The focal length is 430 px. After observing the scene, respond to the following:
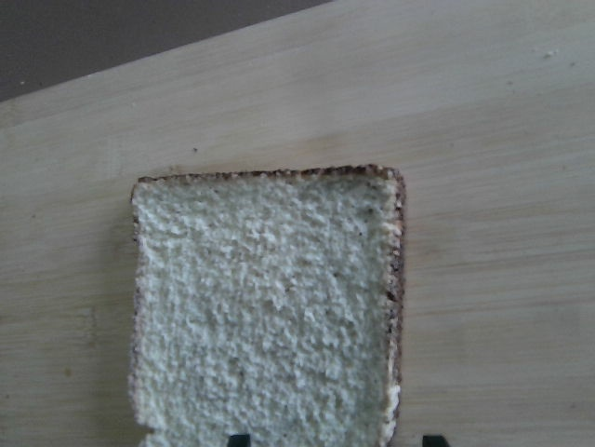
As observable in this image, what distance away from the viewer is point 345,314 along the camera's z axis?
6.07 inches

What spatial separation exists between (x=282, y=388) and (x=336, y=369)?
22 mm

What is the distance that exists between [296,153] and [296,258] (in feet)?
0.143

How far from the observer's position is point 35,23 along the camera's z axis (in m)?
0.233

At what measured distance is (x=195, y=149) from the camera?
0.189m

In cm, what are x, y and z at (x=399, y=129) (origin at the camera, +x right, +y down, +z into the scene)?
(3.8, -3.5, 16.4)

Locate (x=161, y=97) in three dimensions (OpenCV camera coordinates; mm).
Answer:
(-63, -57, 198)

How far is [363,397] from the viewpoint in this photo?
0.153 meters

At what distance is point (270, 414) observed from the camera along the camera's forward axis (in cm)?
16.2

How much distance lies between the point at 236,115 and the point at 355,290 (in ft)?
0.295

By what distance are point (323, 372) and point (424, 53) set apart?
12.6 cm

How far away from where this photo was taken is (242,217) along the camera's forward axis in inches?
6.69

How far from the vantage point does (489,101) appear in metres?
0.155

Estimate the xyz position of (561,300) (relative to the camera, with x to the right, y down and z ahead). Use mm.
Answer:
(88, 26, 143)

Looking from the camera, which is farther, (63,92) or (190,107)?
(63,92)

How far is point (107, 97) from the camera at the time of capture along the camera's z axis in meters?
0.208

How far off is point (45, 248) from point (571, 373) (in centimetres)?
22.6

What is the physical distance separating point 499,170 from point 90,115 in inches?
7.29

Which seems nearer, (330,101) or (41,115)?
(330,101)

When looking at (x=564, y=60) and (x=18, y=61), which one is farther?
(x=18, y=61)

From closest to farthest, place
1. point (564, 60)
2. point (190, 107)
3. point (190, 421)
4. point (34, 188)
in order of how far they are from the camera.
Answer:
point (564, 60)
point (190, 421)
point (190, 107)
point (34, 188)

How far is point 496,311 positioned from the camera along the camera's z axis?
0.488 ft

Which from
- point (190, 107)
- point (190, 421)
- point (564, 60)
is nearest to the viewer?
point (564, 60)
